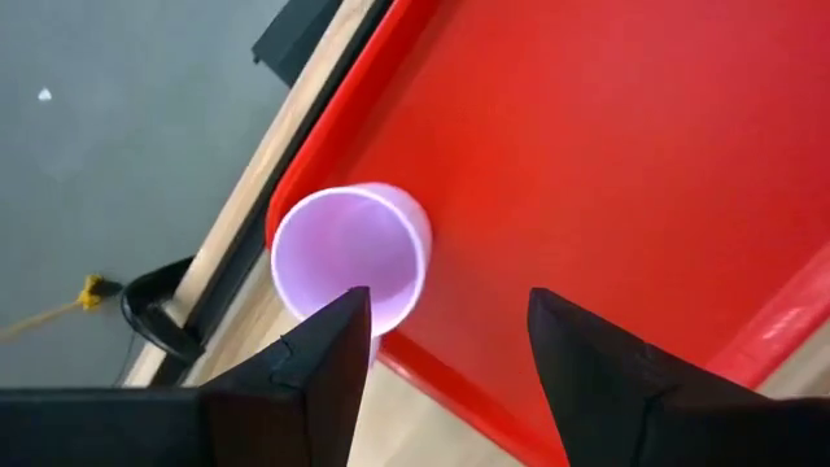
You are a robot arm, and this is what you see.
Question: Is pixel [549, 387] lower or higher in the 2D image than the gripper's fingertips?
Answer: Lower

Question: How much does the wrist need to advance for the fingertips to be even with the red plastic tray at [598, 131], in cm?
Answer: 21

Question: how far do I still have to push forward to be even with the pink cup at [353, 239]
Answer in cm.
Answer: 21

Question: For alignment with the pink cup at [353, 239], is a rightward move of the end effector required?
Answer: No

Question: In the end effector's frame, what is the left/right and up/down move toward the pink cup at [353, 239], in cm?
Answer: left 6, down 6

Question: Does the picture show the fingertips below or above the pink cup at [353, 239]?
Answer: Below

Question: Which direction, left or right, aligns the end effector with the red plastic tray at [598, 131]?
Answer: right

